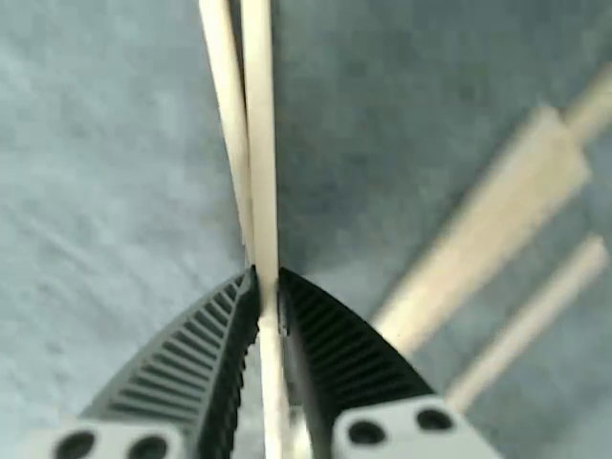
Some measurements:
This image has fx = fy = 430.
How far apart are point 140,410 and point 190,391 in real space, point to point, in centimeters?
0.9 cm

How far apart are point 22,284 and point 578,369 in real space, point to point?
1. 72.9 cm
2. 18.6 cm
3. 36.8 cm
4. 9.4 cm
2

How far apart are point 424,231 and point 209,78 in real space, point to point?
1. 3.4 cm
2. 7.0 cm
2

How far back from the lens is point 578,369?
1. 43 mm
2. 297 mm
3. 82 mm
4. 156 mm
4

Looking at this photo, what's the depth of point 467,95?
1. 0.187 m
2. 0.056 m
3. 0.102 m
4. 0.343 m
3

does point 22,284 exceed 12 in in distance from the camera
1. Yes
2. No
2

